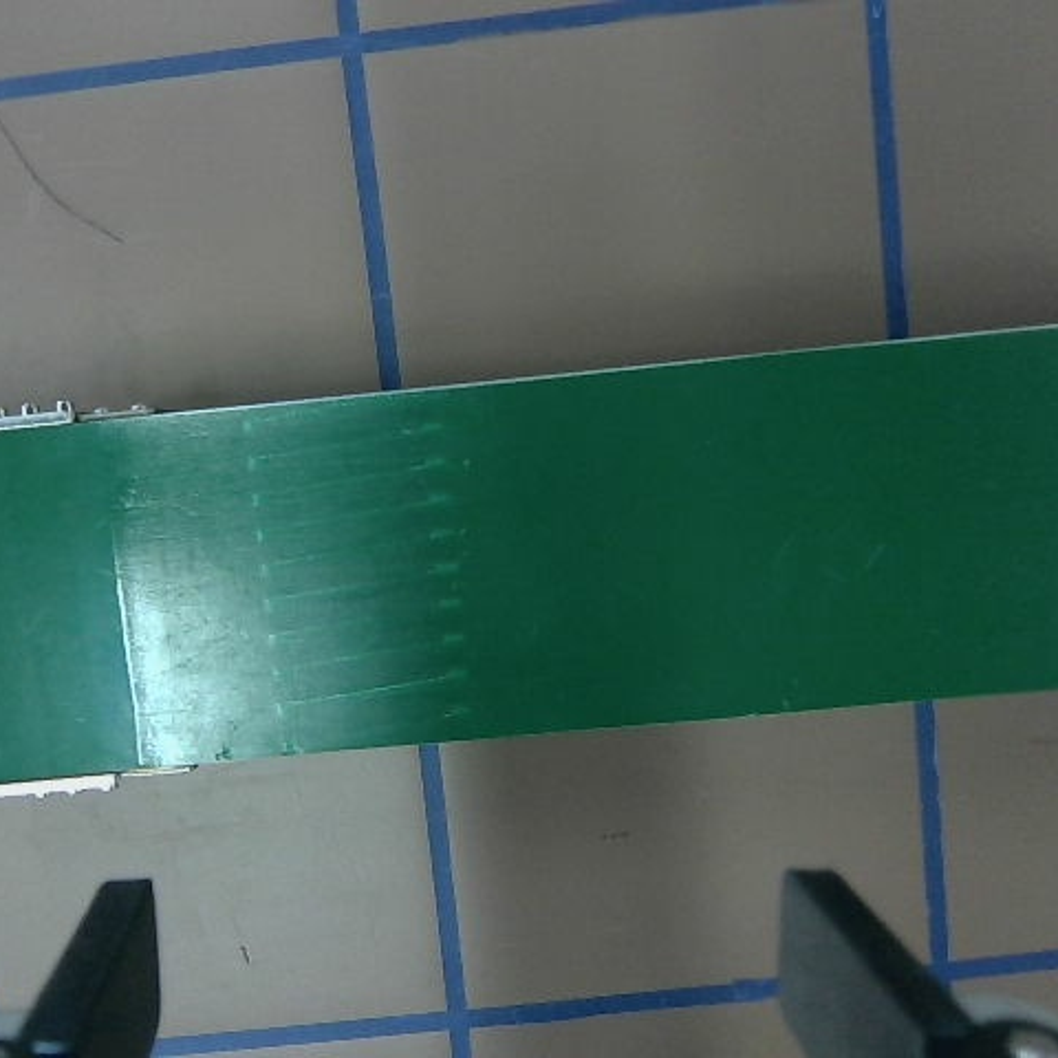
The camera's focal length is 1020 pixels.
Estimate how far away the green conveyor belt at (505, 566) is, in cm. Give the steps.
Actual size ≈ 14.9 cm
Edges: (488, 385), (521, 732)
Size in pixels = √((521 − 488)² + (732 − 385)²) = 349 px
Distance from the camera = focal length × actual size / size in pixels = 1020 × 14.9 / 349 = 43.5 cm
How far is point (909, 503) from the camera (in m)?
0.427
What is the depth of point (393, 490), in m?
0.432
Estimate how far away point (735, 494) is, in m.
0.429
